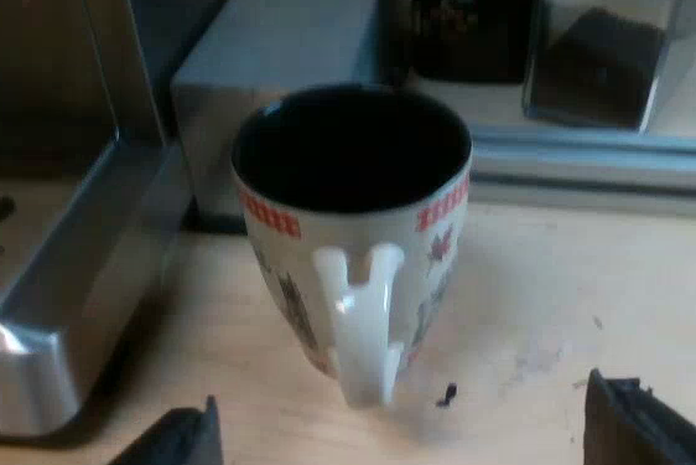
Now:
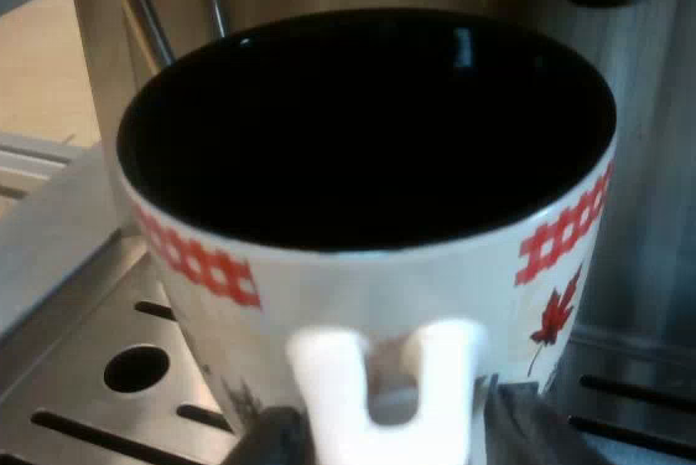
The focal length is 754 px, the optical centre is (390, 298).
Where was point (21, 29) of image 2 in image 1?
out of view
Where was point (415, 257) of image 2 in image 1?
moved
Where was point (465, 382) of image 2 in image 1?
moved
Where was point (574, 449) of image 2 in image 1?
on the gripper
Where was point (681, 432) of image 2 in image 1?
out of view
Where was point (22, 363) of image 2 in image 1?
out of view
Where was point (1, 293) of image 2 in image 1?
out of view
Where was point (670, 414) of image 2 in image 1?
out of view
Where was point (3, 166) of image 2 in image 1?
out of view
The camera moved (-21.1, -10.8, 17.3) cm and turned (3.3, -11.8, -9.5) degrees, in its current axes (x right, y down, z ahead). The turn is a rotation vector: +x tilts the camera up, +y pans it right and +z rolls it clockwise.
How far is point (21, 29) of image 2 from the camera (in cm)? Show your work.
Match in image 1: out of view, so can't triangulate
Estimated depth ≈ 57.5 cm
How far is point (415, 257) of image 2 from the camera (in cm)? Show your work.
Match in image 1: it moved, so can't triangulate
Estimated depth ≈ 11.0 cm
